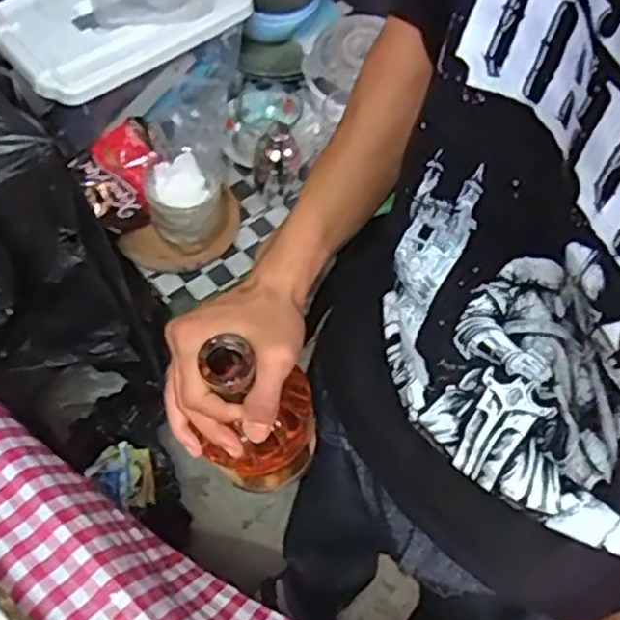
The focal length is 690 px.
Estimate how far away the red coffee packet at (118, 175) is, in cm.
107.2
